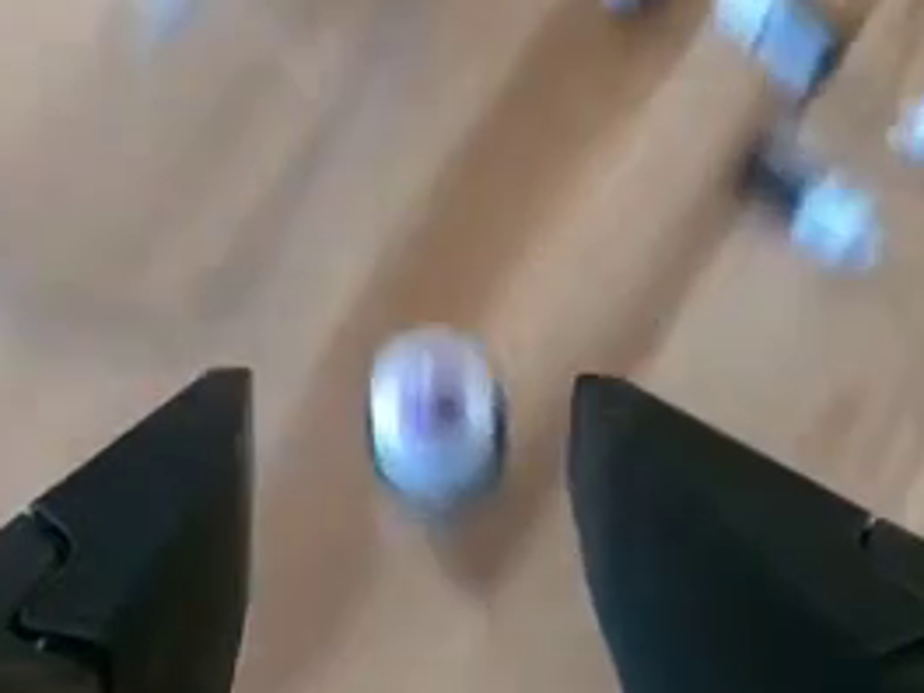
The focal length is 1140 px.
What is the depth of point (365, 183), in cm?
36.8
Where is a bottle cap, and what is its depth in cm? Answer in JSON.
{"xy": [435, 418], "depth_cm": 34.3}
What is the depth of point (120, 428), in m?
0.352
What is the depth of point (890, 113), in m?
0.358
